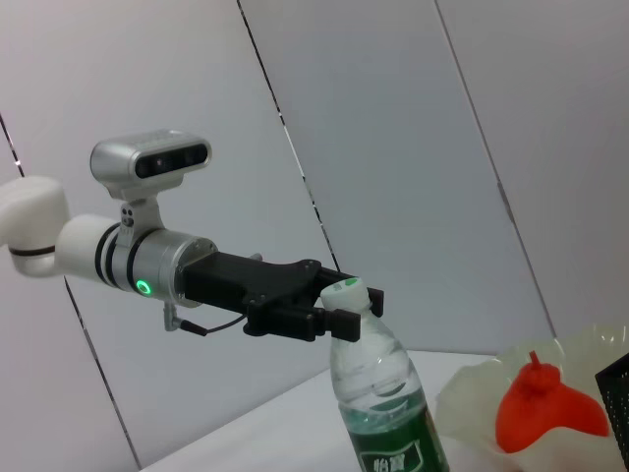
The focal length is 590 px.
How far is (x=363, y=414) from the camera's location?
16.89 inches

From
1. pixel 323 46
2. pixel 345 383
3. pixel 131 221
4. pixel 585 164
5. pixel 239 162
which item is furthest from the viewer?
pixel 239 162

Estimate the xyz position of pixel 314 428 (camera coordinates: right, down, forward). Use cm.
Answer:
(-0.7, 23.7, 74.2)

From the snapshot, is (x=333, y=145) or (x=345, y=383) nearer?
(x=345, y=383)

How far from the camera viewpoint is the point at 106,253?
20.23 inches

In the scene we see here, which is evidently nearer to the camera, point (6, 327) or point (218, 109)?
point (6, 327)

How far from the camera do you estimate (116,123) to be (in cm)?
89.4

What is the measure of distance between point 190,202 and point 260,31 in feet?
0.991

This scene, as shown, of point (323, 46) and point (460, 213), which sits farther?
point (323, 46)

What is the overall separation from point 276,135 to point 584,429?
693 millimetres

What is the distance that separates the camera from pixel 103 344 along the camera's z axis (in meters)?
0.851

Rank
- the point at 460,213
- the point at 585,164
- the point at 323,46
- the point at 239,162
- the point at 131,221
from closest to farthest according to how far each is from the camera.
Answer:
the point at 131,221 < the point at 585,164 < the point at 460,213 < the point at 323,46 < the point at 239,162

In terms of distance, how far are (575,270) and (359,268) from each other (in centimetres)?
40.1

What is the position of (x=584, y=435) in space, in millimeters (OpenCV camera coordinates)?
(171, 129, 391)

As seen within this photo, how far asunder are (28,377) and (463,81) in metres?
0.674

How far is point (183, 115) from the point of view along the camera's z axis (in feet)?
3.075

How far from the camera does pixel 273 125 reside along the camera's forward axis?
0.999 m

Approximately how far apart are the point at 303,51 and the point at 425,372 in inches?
19.55

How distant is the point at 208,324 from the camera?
3.000ft

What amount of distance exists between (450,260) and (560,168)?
21.7 centimetres

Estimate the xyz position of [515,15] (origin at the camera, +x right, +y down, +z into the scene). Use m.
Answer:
(0.187, -0.214, 0.579)

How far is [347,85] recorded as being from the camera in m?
0.831

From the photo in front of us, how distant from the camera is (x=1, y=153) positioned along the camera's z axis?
0.826 metres
